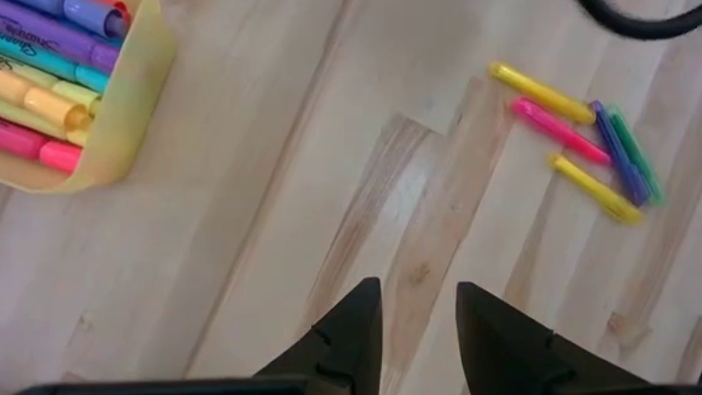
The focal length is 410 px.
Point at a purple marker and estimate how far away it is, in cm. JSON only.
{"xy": [631, 180], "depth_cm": 30.6}
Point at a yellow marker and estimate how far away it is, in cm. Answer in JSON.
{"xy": [548, 96], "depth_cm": 29.6}
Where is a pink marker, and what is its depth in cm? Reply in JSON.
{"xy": [525, 108], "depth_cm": 29.6}
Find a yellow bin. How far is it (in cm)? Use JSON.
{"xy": [148, 47], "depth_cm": 22.6}
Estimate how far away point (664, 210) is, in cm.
32.0
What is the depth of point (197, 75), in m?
0.27
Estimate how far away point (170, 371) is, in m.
0.27
